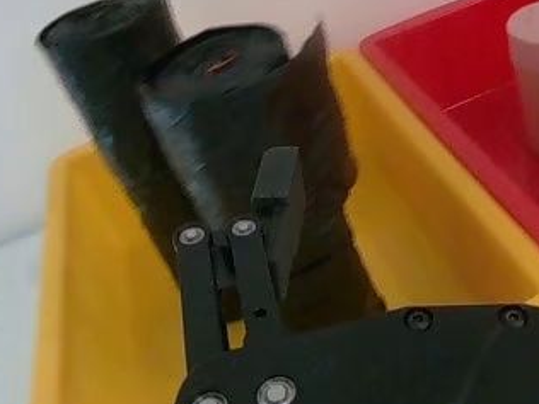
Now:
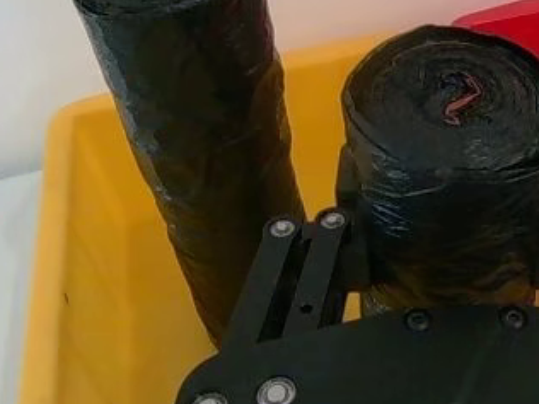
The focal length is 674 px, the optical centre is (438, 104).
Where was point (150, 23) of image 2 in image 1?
[89, 46]
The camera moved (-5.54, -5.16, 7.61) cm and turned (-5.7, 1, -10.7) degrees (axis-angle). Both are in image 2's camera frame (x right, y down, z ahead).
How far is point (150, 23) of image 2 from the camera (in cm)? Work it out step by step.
Match in image 1: (89, 46)
Lens distortion: small
Without the rotation = (89, 46) rotated by (5.7, -1, 10.7) degrees = (91, -90)
Shift in y = -90 - 23 = -113 px
Pixels from centre = -90 - 104 = -194 px
Depth = (focal length · move down - pixels from centre · move ahead) / shift = (674 · (-5.16) - (-194) · 7.61) / (-113) = (-3477.84 - (-1476.34)) / (-113) = -2001.5 / (-113) = 17.7 cm
